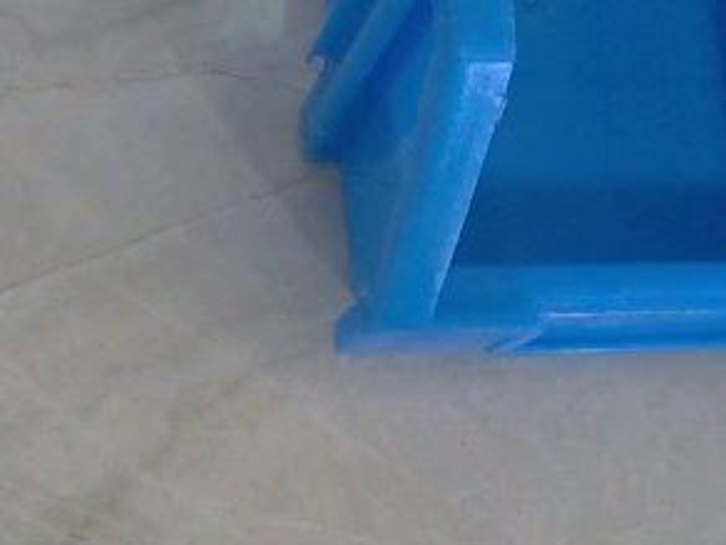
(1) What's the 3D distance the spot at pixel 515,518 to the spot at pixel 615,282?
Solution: 77 millimetres
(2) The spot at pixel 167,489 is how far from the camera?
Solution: 244 millimetres
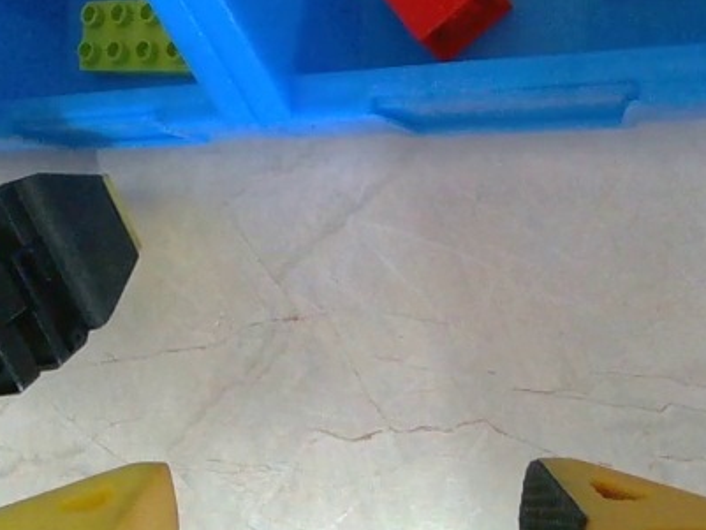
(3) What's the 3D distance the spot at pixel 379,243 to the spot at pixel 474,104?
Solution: 81 millimetres
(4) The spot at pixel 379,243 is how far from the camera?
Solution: 266 millimetres
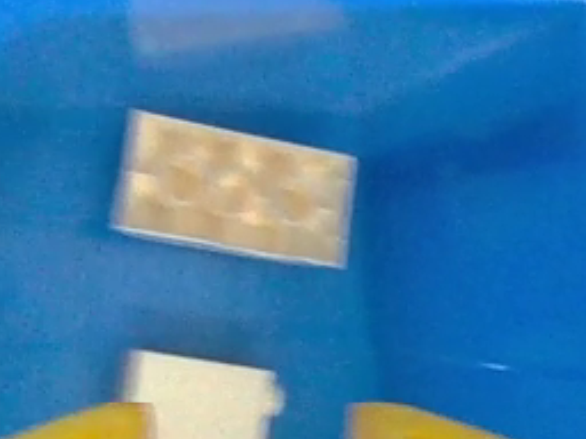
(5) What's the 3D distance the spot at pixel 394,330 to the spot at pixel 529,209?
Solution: 72 millimetres
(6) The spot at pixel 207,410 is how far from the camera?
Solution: 250 millimetres
